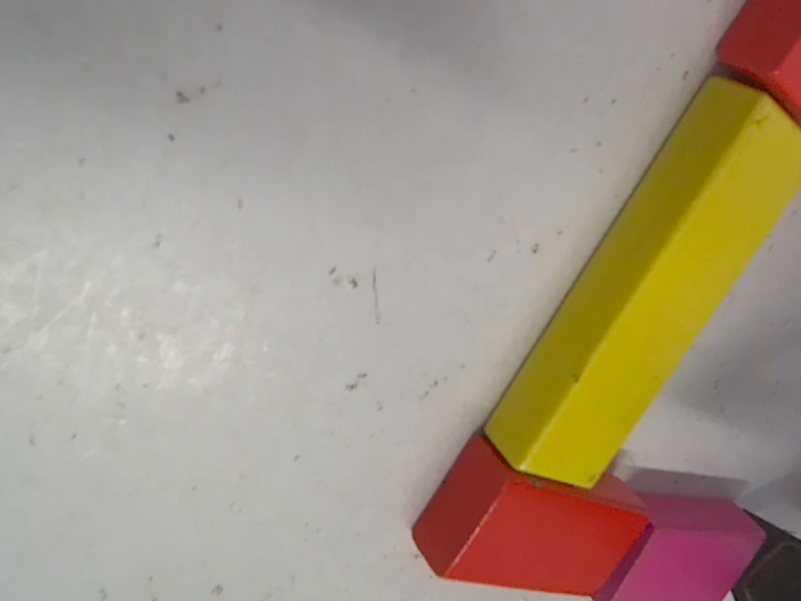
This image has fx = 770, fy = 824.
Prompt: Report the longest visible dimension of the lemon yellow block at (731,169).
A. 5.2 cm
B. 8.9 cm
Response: B.

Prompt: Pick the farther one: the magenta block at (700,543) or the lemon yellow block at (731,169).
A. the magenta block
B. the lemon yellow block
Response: A.

